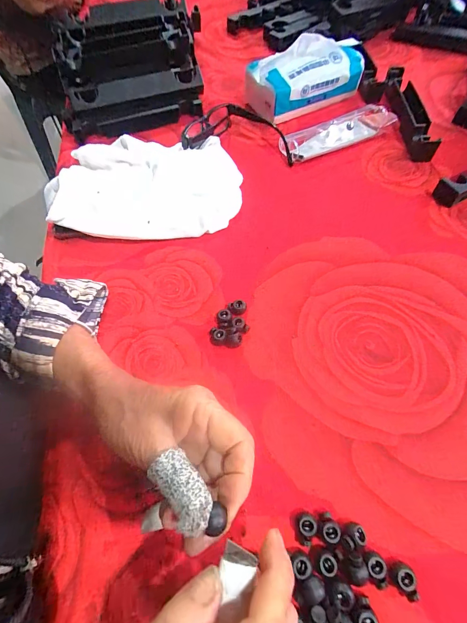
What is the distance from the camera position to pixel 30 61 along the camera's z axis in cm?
75.3

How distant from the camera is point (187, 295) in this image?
31.9 cm

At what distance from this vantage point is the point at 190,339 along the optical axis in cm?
29.3

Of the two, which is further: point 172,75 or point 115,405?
point 172,75

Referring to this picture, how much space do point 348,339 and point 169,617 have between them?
0.765 feet

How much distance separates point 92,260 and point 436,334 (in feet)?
1.22

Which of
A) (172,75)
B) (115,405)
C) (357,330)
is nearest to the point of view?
(115,405)

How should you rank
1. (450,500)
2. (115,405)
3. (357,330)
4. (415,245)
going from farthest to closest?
(415,245)
(357,330)
(450,500)
(115,405)

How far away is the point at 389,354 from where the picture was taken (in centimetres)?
27.2

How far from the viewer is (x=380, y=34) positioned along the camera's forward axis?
1.810ft

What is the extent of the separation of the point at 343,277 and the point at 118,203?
27.4cm

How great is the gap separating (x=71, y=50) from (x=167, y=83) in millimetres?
159

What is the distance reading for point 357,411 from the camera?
252 millimetres

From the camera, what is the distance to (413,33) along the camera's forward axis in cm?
54.2

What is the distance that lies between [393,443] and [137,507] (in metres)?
0.21

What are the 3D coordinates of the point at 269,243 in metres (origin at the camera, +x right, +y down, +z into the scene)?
(0.042, -0.080, 0.346)

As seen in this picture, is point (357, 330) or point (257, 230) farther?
point (257, 230)

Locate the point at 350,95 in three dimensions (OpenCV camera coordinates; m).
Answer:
(0.181, -0.332, 0.456)

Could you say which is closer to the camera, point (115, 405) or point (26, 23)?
point (115, 405)

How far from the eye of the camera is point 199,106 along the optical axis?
1.490 ft

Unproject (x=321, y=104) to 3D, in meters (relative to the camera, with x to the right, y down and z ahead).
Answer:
(0.134, -0.314, 0.449)

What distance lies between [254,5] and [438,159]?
506mm

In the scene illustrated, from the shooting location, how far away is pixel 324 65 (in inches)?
16.42
